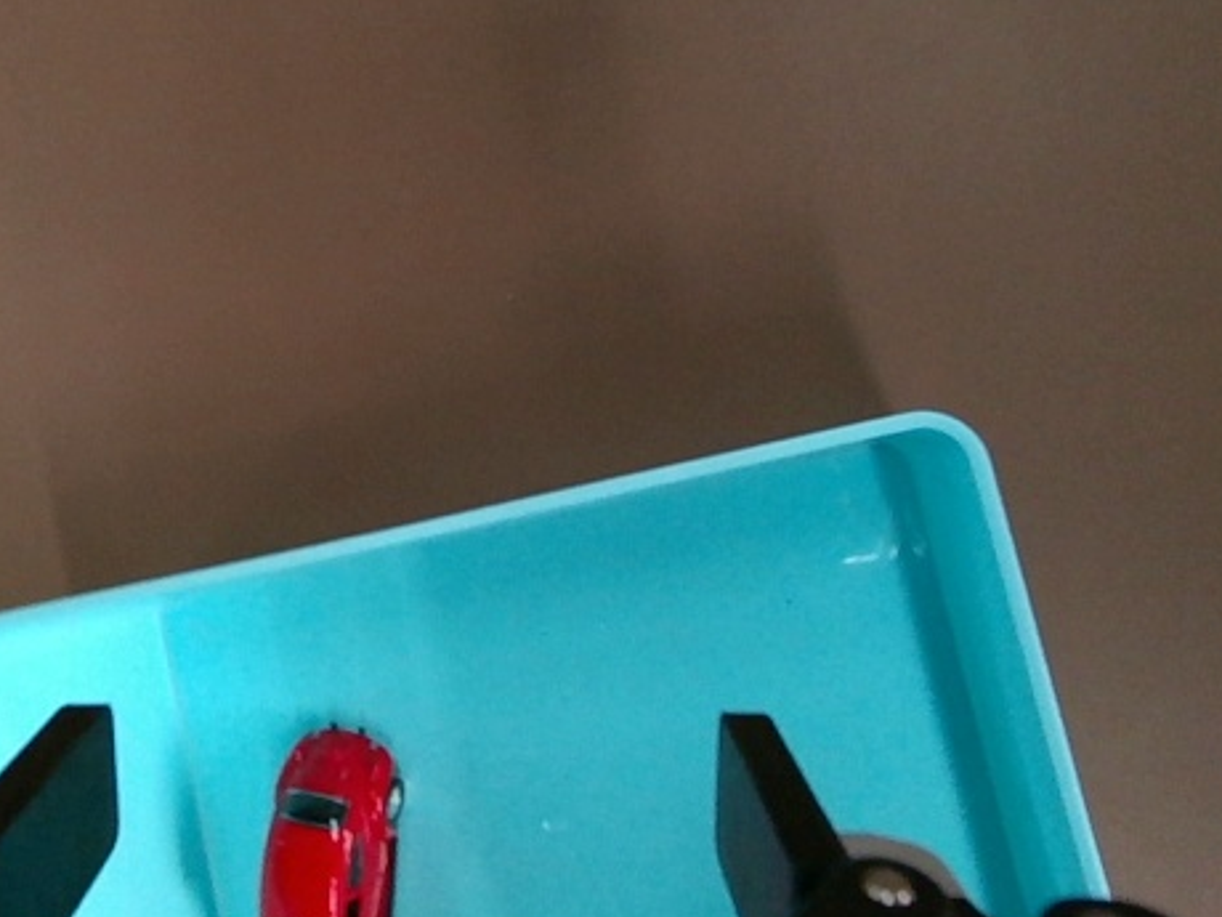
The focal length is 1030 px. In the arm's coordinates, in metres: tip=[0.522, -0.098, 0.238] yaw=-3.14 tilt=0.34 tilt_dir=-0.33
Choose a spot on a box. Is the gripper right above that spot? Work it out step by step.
Box: pixel (1018, 649)
Spot straight below the gripper: (642, 528)
Offset right in the image ≈ 0.106 m
Offset up in the image ≈ -0.015 m
Image right, in the arm's axes = (cos(yaw), sin(yaw)) = (cos(-3.14), sin(-3.14)) = (-1.000, -0.002)
Image up, in the arm's axes = (-sin(yaw), cos(yaw)) = (0.002, -1.000)
Move = offset right × image right + offset up × image up = 0.106 × (-1.000, -0.002) + (-0.015) × (0.002, -1.000) = (-0.106, 0.015) m
New position = tip + move = (0.522, -0.098) + (-0.106, 0.015) = (0.416, -0.083) m
Length of the move = √((-0.106)² + 0.015²) = 0.107 m
Lined up (within 0.02 m)? 0.107 ≥ 0.02, so no
